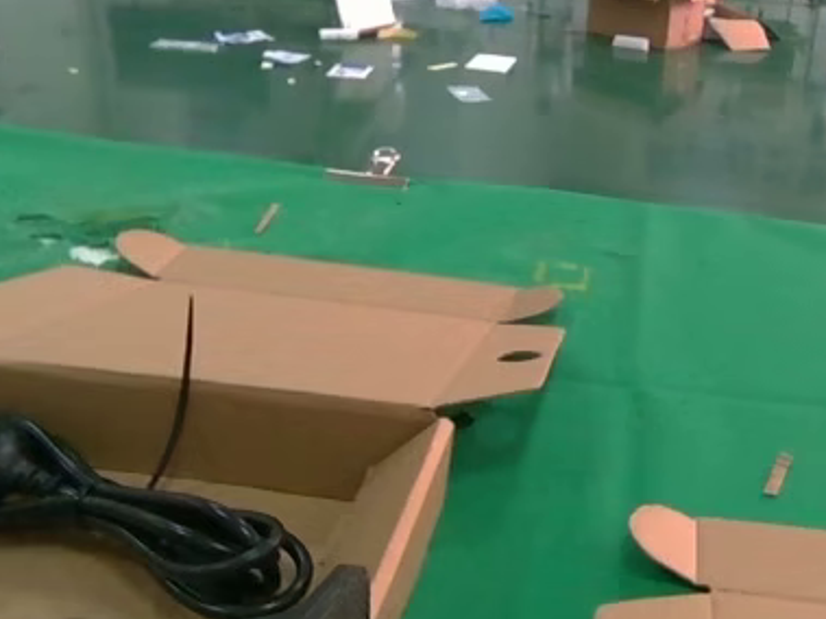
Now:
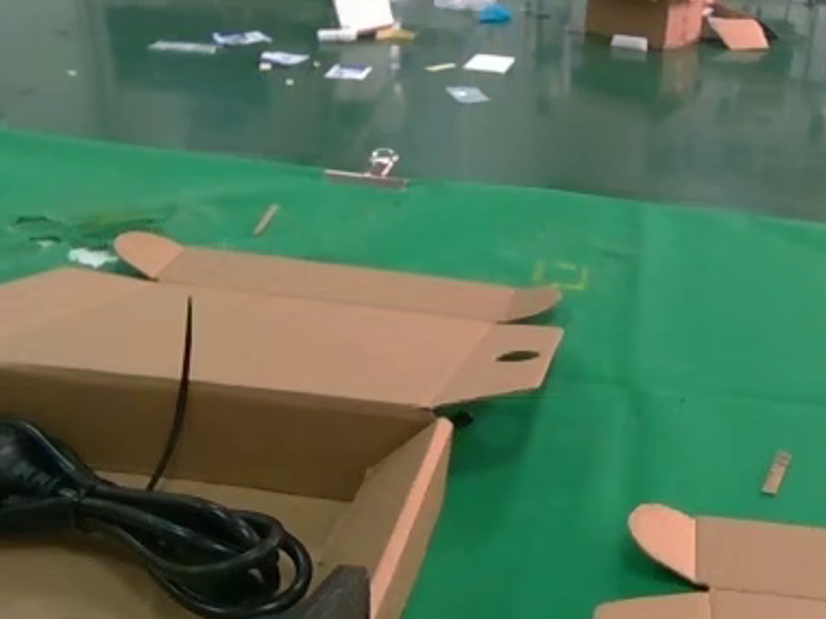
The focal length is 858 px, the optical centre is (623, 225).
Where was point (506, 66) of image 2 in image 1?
[508, 66]
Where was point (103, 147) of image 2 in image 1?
[105, 145]
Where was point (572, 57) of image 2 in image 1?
[573, 57]
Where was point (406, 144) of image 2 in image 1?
[408, 144]
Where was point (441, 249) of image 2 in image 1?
[442, 249]
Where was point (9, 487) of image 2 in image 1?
[10, 485]
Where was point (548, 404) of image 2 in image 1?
[549, 404]
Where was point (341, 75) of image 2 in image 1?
[342, 74]
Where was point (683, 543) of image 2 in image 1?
[684, 545]
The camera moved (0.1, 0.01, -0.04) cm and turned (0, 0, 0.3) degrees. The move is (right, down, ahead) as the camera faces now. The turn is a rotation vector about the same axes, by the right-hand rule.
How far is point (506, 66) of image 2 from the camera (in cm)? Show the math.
Match in image 1: (508, 66)
Lens distortion: small
With the camera's turn undone = (508, 66) rotated by (0, 0, -0.3) degrees = (507, 67)
Disparity in x = 507 - 506 = 1 px, too small to triangulate
Depth ~ 363.6 cm
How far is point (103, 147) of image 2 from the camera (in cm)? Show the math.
Match in image 1: (105, 145)
Lens distortion: small
With the camera's turn undone = (105, 145) rotated by (0, 0, -0.3) degrees = (105, 148)
Disparity in x = 105 - 103 = 2 px, too small to triangulate
Depth ~ 73.9 cm
